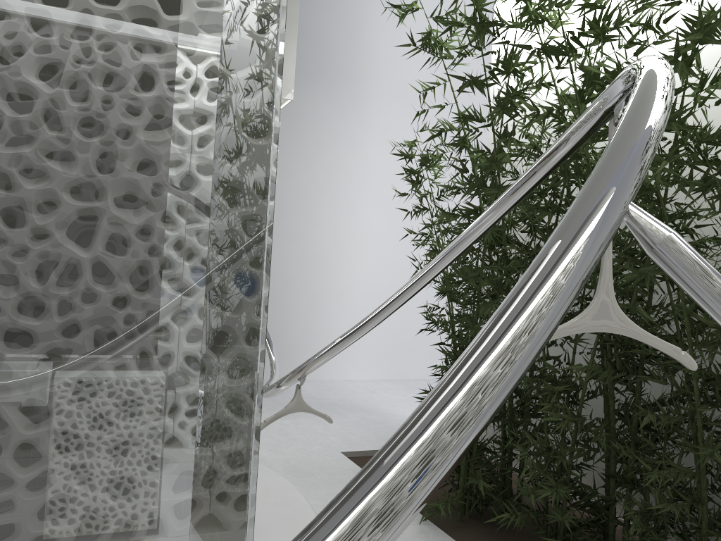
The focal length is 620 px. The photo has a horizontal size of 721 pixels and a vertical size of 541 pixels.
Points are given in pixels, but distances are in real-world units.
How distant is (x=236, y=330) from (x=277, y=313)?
7252mm

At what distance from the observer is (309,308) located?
28.8 ft

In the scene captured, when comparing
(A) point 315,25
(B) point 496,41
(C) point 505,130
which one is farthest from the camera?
(A) point 315,25

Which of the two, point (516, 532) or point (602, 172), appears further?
point (516, 532)

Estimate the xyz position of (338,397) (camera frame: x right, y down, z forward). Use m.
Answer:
(-0.27, 1.56, 7.65)

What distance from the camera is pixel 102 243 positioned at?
1307 mm

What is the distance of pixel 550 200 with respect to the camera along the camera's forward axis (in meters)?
4.07

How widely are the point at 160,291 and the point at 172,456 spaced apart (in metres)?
0.36

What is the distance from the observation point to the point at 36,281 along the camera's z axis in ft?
4.13

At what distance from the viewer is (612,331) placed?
141cm

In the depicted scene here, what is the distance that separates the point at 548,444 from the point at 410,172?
7.91ft

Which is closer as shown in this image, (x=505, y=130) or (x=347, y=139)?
(x=505, y=130)

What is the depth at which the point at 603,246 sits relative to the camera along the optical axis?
0.68 meters

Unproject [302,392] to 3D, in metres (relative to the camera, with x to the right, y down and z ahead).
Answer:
(-0.73, 1.53, 7.83)

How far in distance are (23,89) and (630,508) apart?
3237 mm

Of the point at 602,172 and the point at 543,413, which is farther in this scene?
the point at 543,413

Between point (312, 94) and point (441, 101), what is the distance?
6.86 ft

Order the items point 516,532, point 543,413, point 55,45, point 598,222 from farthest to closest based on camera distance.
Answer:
point 543,413 → point 516,532 → point 55,45 → point 598,222

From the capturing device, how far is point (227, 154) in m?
1.41

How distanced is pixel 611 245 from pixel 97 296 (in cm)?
113

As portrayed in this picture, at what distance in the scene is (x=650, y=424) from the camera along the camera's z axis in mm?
3534

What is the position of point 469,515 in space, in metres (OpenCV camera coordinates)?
(0.72, 1.60, 4.09)

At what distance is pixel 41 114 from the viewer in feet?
4.13
